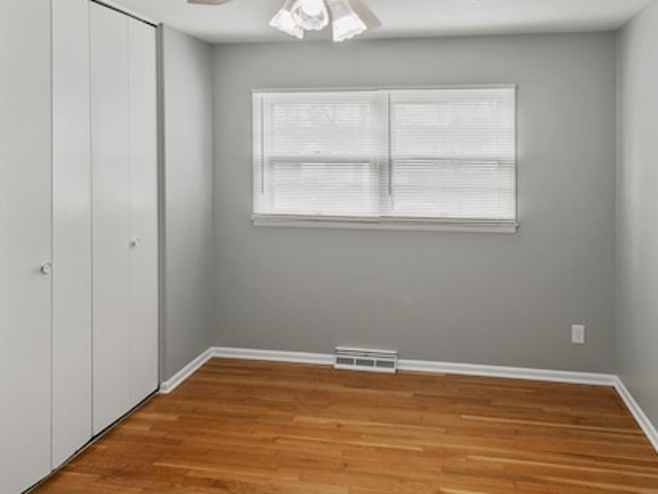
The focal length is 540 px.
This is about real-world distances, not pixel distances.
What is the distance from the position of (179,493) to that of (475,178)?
2549 mm

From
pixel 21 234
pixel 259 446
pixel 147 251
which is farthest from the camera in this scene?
pixel 147 251

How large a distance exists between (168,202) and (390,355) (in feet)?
6.12

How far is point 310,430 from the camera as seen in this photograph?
3109mm

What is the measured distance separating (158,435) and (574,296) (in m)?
2.72

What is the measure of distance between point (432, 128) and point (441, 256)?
91 cm

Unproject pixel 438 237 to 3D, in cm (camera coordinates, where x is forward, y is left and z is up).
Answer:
(377, -78, 7)

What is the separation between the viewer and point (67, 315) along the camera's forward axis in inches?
112

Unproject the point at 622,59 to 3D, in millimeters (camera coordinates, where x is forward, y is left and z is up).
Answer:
(3220, -1879, 1198)

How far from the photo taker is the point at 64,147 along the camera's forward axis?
273 cm

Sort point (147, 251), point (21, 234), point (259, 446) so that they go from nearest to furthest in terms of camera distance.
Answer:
point (21, 234) < point (259, 446) < point (147, 251)

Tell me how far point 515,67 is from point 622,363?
2095 millimetres

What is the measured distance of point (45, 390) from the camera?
2.72 m

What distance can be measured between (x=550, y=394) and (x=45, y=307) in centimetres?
294

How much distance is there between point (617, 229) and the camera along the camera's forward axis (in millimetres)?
3386

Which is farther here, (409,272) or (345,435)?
(409,272)

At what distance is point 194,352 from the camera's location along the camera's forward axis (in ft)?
13.4

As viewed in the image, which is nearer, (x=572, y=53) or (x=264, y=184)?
(x=572, y=53)

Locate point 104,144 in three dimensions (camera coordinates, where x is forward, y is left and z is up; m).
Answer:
(3.03, 1.20, 0.56)

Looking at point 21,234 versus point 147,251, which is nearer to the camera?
point 21,234

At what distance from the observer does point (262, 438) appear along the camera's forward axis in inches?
120

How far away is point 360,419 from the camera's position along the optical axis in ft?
10.6

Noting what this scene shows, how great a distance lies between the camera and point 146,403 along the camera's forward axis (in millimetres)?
3539
